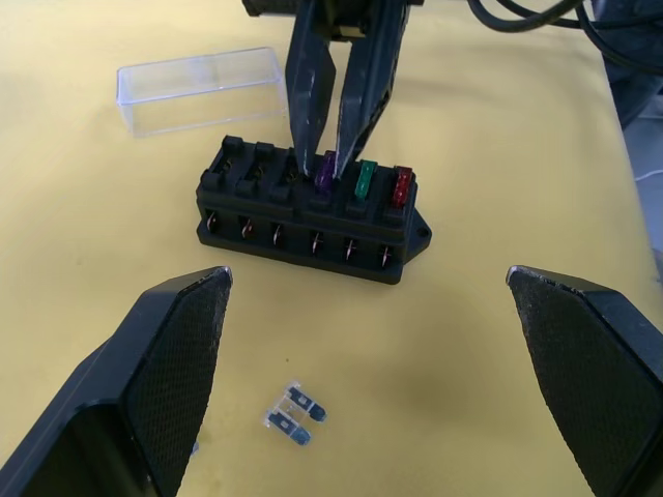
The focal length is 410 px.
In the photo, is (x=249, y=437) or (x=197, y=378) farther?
(x=249, y=437)

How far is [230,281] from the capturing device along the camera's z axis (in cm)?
10.6

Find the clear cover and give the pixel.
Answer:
(203, 89)

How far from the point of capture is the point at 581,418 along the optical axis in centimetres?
7.3

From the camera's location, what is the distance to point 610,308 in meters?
0.07

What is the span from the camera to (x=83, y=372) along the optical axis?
6.0cm

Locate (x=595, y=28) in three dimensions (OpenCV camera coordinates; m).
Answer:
(0.184, -0.149, 0.276)

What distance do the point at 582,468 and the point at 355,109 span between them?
0.13 m

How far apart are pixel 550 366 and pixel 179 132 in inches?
8.77

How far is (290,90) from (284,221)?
0.174 feet

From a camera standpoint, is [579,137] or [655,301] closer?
[655,301]

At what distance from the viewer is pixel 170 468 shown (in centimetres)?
6.7

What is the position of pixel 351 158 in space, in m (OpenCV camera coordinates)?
(0.009, -0.036, 0.170)

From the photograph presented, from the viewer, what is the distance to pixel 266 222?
0.579ft

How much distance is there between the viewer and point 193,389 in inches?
3.00

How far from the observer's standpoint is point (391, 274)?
0.569ft

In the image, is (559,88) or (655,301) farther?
(559,88)

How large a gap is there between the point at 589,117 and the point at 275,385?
0.805 ft
